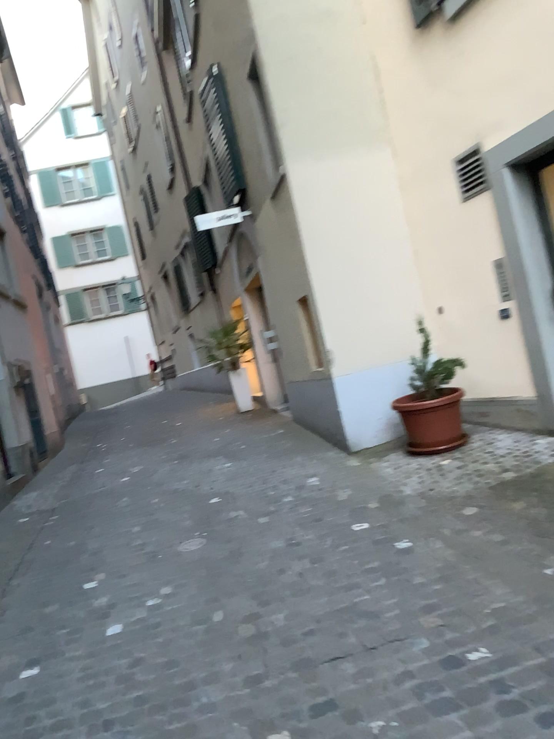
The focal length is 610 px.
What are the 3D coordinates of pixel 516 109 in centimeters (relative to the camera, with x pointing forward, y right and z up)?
(435, 171, 178)

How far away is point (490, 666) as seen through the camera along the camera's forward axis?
2.19 metres

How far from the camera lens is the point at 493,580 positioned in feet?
9.13

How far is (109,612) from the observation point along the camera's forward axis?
3248 mm

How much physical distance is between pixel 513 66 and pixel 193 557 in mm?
3993

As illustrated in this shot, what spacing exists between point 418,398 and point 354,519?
4.71 feet

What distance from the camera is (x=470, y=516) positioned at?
355 centimetres

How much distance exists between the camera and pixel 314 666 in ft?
7.87

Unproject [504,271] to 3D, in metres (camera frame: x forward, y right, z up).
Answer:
(4.72, 1.76, 0.69)

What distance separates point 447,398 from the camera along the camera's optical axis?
192 inches

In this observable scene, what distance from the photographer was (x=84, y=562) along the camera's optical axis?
409cm

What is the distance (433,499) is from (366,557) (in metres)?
0.87

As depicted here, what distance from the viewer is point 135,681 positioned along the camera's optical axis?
2531 mm

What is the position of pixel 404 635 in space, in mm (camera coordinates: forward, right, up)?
(2482, 519, -1106)

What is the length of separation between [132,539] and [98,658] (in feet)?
5.26

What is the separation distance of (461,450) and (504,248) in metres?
1.57

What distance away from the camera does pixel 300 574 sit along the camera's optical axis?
10.6ft
